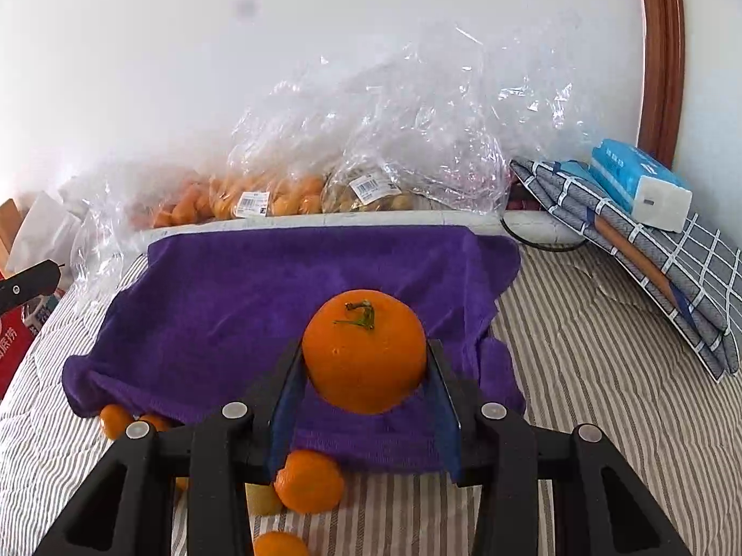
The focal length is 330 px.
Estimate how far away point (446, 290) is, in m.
0.277
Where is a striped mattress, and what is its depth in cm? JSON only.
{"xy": [595, 352], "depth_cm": 21.2}
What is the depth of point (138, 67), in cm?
37.7
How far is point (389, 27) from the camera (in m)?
0.355
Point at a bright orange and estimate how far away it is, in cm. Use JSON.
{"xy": [364, 340], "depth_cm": 9.7}
